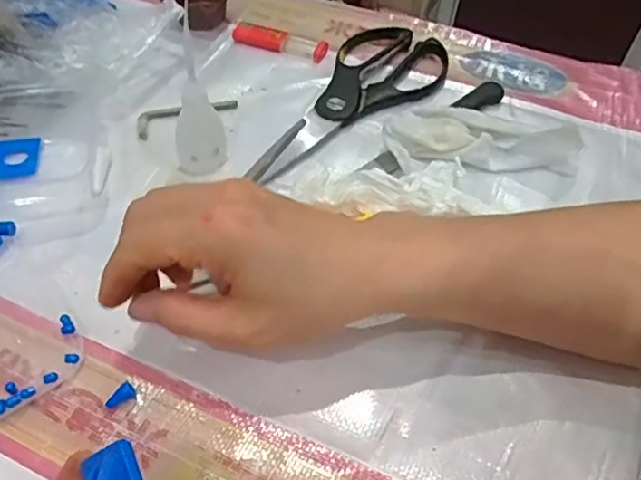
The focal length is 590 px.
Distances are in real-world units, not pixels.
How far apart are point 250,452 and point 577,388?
0.581 ft

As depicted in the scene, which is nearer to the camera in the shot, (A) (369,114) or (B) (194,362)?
(B) (194,362)

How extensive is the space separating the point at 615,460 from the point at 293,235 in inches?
7.69

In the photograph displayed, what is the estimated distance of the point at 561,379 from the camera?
12.83 inches

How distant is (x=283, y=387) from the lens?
1.035ft

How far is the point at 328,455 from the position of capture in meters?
0.288

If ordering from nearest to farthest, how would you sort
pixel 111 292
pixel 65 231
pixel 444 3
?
pixel 111 292 → pixel 65 231 → pixel 444 3

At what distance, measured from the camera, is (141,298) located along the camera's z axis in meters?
0.272

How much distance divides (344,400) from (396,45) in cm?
32.9

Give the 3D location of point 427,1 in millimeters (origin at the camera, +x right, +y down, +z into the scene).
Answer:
(346, -781, 2006)

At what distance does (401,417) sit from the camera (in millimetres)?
304

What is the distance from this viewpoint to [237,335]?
10.24 inches

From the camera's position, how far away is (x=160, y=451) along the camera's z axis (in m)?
0.282

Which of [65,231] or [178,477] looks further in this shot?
[65,231]

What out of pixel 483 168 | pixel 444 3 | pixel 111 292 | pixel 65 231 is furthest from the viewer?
pixel 444 3

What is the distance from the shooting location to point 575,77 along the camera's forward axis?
502 mm

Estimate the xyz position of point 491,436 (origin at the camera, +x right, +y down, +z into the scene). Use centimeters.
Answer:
(8.6, 10.0, 30.2)

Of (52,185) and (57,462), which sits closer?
(57,462)

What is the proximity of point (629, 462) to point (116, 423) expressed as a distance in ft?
0.837

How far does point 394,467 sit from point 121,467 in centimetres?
13.5

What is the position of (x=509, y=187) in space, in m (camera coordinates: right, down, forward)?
(0.129, -0.036, 0.421)

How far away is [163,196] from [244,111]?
20.0 cm

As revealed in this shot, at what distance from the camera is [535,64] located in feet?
1.675
